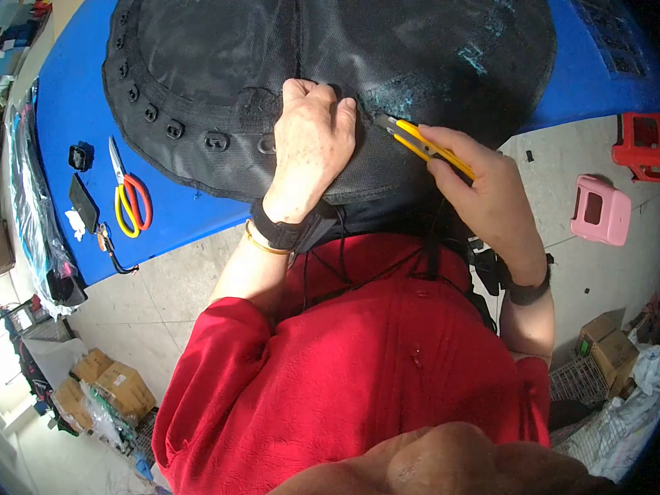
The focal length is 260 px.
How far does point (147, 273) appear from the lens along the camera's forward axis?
4.438 ft

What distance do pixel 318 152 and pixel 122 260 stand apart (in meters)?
0.488

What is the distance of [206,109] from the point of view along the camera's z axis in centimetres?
27.8

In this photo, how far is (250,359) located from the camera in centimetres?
22.0

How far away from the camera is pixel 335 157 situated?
0.233 m

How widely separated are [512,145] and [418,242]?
2.871ft

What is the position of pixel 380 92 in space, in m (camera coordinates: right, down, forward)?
(0.064, -0.184, 0.261)

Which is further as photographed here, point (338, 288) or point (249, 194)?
point (338, 288)

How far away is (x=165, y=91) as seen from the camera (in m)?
0.290

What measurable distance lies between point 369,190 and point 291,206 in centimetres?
10.4

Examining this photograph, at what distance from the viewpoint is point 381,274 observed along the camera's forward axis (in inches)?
14.04

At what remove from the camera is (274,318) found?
0.338m

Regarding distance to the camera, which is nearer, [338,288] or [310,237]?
[310,237]

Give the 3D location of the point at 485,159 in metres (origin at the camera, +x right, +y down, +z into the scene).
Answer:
(0.139, -0.076, 0.185)

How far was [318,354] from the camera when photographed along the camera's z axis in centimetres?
19.2

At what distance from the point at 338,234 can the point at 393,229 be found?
8.6cm

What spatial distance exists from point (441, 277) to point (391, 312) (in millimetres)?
175

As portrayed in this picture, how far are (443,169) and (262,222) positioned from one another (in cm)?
19.3

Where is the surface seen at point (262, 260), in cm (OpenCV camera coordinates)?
(-7.8, 1.5, 28.7)

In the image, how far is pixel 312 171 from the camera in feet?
0.764
